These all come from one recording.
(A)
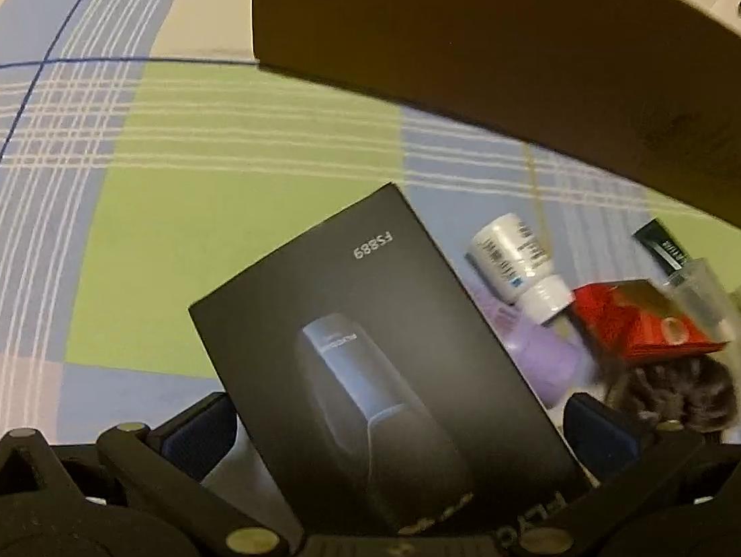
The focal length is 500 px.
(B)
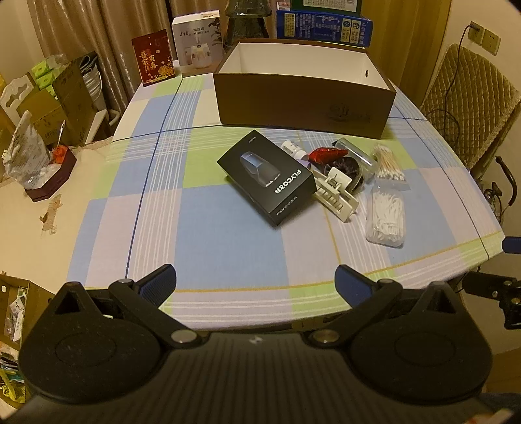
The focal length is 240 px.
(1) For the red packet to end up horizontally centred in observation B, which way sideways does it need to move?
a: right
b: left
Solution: a: right
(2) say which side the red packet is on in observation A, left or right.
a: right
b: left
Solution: a: right
